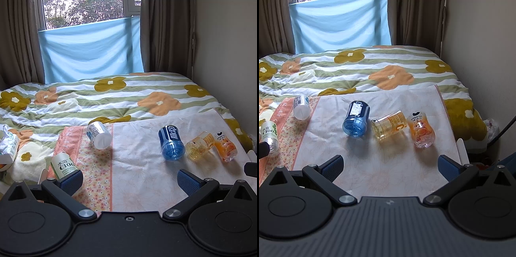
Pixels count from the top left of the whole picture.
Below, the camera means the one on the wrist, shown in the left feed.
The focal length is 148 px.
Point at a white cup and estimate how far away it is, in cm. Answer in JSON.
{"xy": [99, 135], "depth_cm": 42.1}
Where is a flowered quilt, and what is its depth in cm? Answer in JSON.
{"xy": [101, 99], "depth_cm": 102.8}
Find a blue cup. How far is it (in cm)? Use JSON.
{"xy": [171, 143], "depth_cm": 38.0}
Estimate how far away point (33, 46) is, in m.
1.072
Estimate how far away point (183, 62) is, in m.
1.396
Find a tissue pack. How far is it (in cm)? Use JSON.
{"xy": [8, 146], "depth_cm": 58.0}
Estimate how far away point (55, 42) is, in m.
1.199
